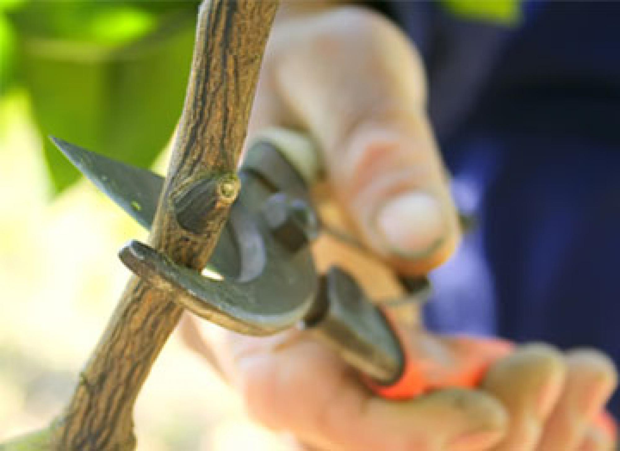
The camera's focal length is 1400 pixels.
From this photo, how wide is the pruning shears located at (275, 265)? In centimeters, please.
approximately 4.8 centimetres
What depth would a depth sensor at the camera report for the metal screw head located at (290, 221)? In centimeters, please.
approximately 35.9 centimetres
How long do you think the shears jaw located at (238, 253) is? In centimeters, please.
approximately 6.9 centimetres
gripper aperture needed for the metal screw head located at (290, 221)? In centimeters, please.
approximately 1.6 centimetres
